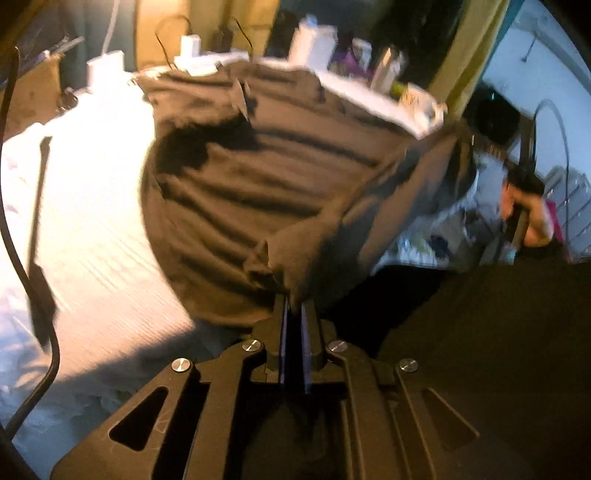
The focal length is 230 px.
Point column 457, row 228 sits 158 cm from the camera.
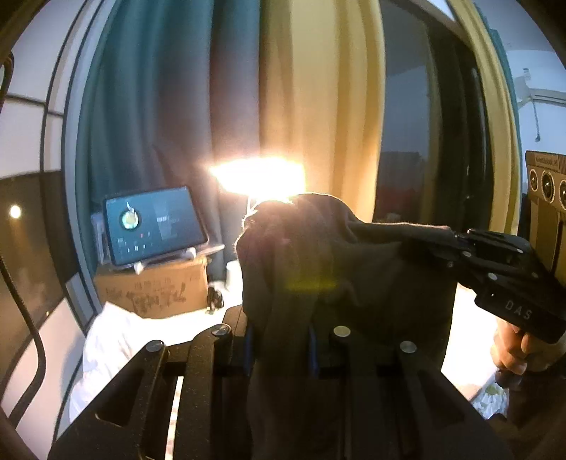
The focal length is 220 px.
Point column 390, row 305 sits 11 cm from the camera.
